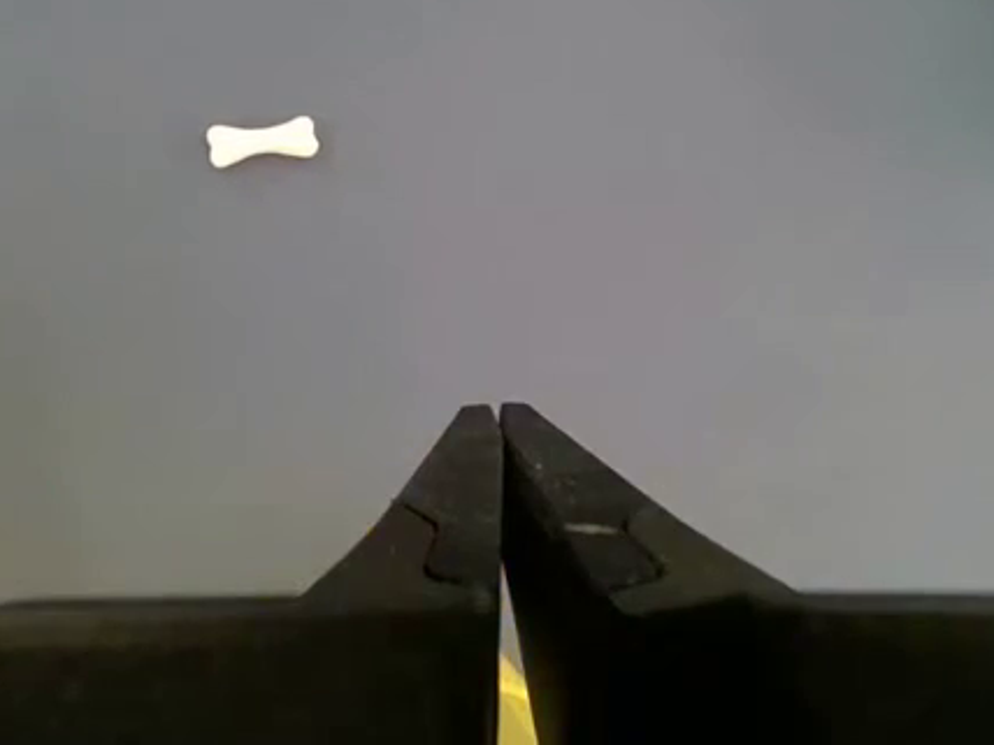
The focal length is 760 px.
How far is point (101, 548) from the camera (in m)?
0.182
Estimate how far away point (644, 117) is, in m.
0.202
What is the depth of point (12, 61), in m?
0.167
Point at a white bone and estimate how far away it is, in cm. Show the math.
Pixel: (263, 142)
Endpoints: (208, 147), (317, 137)
Span in pixels = sqrt((317 - 208)^2 + (147 - 137)^2) = 109 px
True span ≈ 2.5 cm
Distance = focal length * true span / span in pixels = 760 * 2.5 / 109 = 17.4 cm
